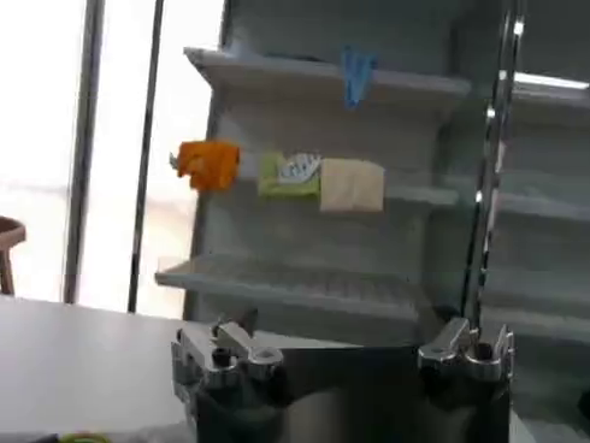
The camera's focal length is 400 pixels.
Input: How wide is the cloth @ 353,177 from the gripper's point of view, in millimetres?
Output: About 187 millimetres.
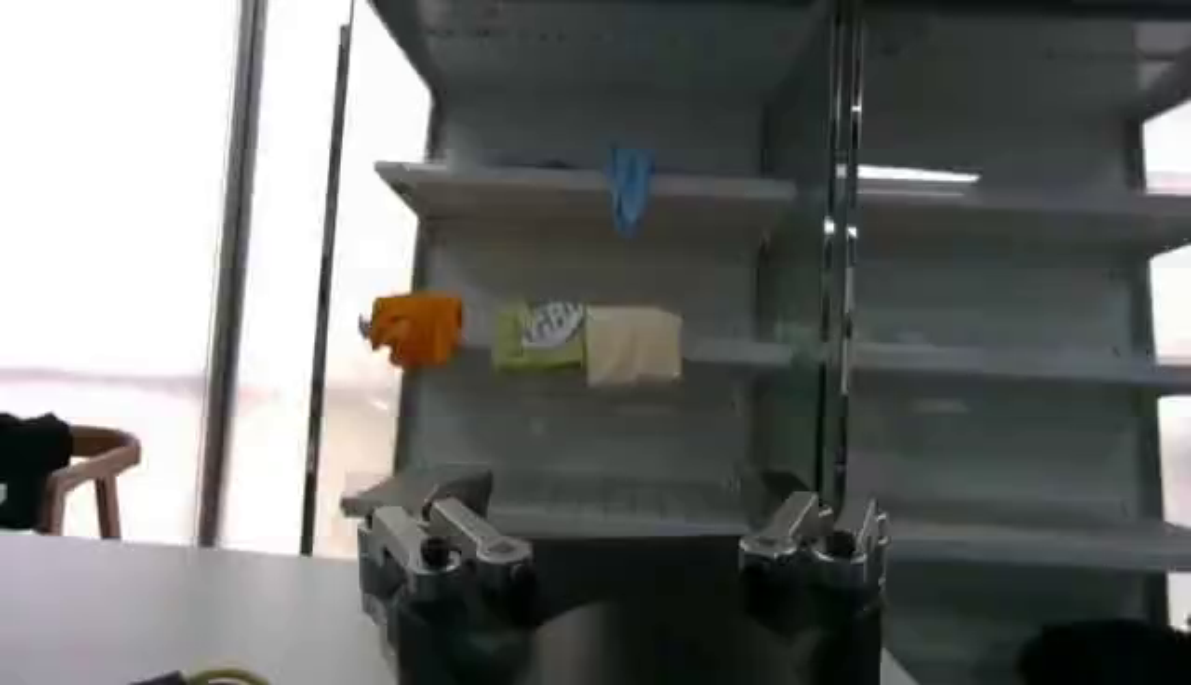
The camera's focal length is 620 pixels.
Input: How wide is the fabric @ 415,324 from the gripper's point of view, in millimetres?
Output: About 186 millimetres.
